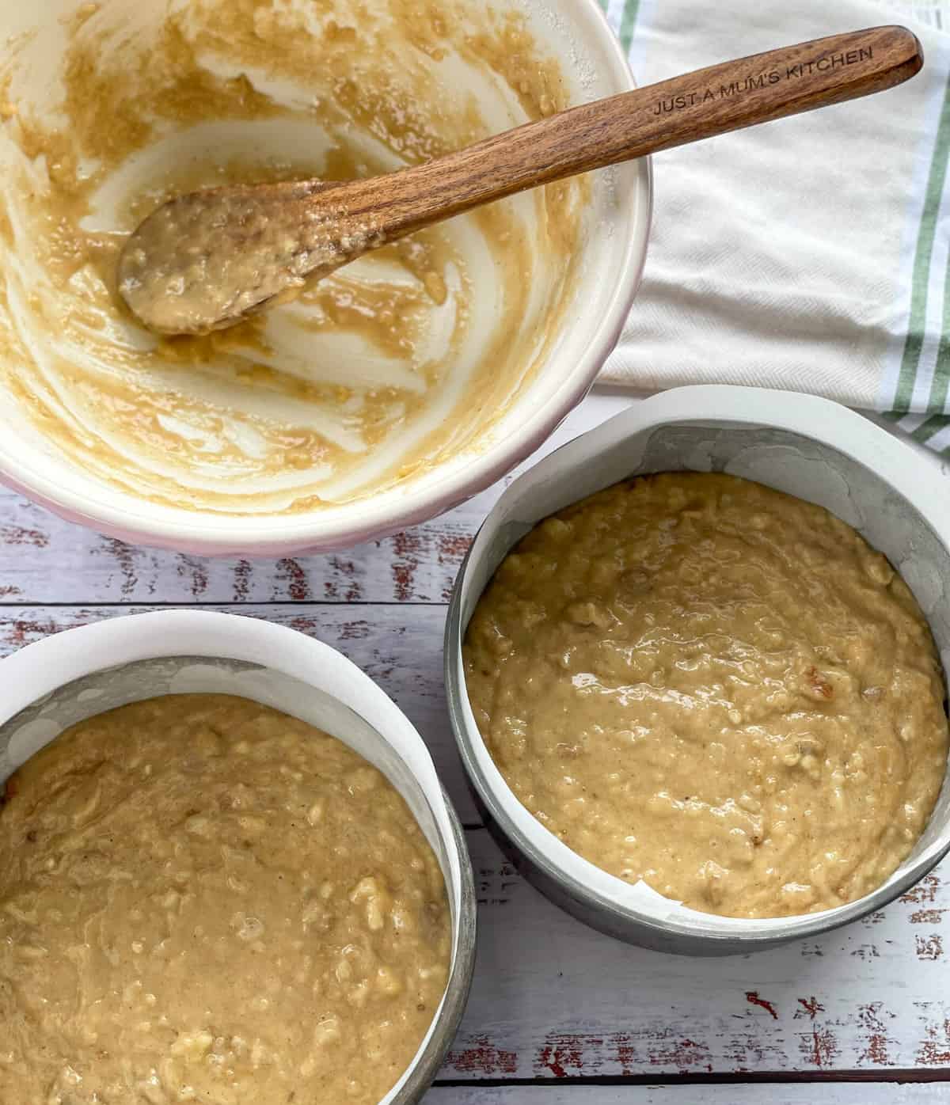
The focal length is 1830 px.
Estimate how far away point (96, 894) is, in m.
0.658
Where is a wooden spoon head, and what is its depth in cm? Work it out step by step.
Pixel: (235, 252)
Endpoints: (119, 287), (370, 228)
Size in the image = √((370 - 119)² + (287 - 228)²) = 258 px
Physical size ≈ 9.6 cm
Depth = focal length × physical size / size in the image = 1830 × 9.6 / 258 = 68.1 cm
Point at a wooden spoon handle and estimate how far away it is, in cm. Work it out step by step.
Pixel: (651, 124)
Endpoints: (351, 208), (916, 39)
Size in the image = √((916 - 351)² + (208 - 39)²) = 590 px
Physical size ≈ 19.3 cm
Depth = focal length × physical size / size in the image = 1830 × 19.3 / 590 = 59.9 cm
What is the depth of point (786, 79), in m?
0.592
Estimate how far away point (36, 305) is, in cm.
68.1
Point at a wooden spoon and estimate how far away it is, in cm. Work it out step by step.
Pixel: (366, 214)
Endpoints: (123, 286), (919, 43)
Size in the image = √((919 - 123)² + (286 - 43)²) = 832 px
Physical size ≈ 29.0 cm
Depth = focal length × physical size / size in the image = 1830 × 29.0 / 832 = 63.8 cm
